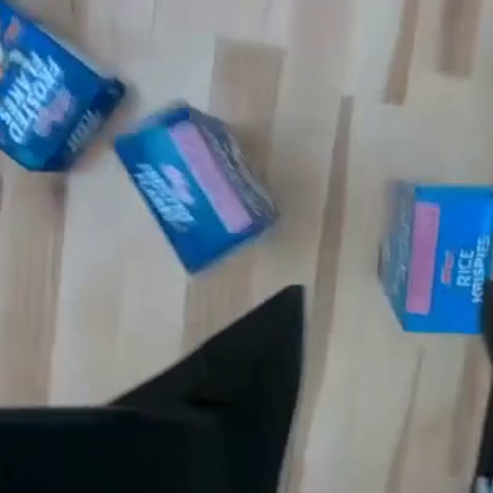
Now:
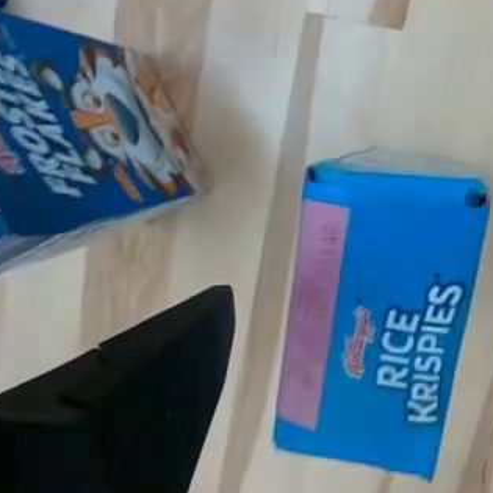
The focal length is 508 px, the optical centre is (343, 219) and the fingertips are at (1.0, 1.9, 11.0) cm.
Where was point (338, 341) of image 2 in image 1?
[438, 268]
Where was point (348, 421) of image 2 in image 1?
[444, 307]
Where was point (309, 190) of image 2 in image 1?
[417, 202]
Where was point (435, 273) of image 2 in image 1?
[479, 230]
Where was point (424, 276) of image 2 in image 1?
[474, 232]
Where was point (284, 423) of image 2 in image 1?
[410, 315]
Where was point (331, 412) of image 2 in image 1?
[435, 303]
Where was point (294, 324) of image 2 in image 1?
[416, 264]
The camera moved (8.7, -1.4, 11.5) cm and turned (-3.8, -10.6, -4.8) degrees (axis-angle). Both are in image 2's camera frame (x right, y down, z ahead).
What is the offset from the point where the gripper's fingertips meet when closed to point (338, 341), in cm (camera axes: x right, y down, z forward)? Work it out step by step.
Same point in image 1: (438, 268)
Lens distortion: small
Corrected for the turn = (438, 268) rotated by (3.8, 10.6, 4.8) degrees = (536, 248)
Disparity in x = 536 − 338 = 198 px
Pixels from centre = 536 − 343 = 193 px
Depth = (focal length × move right − pixels from centre × move ahead) / disparity = (508 × 8.7 − 193 × 11.5) / 198 = (4419.6 − 2219.5) / 198 = 2200.1 / 198 = 11.1 cm
Right of the camera = (x − centre x) × depth / focal length = (338 − 343) × 11.1 / 508 = -0.1 cm
Down from the camera = (y − centre y) × depth / focal length = (341 − 219) × 11.1 / 508 = 2.7 cm
From the fingertips = (right, down, depth) − fingertips = (-0.1, 2.7, 11.1) − (1.0, 1.9, 11.0) = (-1.1, 0.8, 0.1) cm
Between the fingers? yes
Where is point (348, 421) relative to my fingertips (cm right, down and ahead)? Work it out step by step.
Same point in image 1: (444, 307)
Lens distortion: small
Corrected for the turn = (444, 307) rotated by (3.8, 10.6, 4.8) degrees = (538, 289)
Disparity in x = 538 − 348 = 190 px
Pixels from centre = 538 − 343 = 195 px
Depth = (focal length × move right − pixels from centre × move ahead) / disparity = (508 × 8.7 − 195 × 11.5) / 190 = (4419.6 − 2242.5) / 190 = 2177.1 / 190 = 11.5 cm
Right of the camera = (x − centre x) × depth / focal length = (348 − 343) × 11.5 / 508 = 0.1 cm
Down from the camera = (y − centre y) × depth / focal length = (421 − 219) × 11.5 / 508 = 4.6 cm
From the fingertips = (right, down, depth) − fingertips = (0.1, 4.6, 11.5) − (1.0, 1.9, 11.0) = (-0.9, 2.7, 0.5) cm
Between the fingers? no
